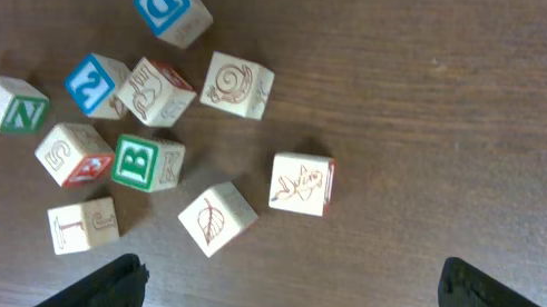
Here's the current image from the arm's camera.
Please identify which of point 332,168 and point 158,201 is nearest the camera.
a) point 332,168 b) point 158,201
a

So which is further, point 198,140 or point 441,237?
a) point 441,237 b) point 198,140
b

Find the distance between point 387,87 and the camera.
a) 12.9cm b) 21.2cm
b

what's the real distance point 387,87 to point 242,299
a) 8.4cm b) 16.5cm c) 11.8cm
b

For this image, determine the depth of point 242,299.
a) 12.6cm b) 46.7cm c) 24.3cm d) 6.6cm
c

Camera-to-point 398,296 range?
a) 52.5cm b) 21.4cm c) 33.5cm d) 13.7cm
b

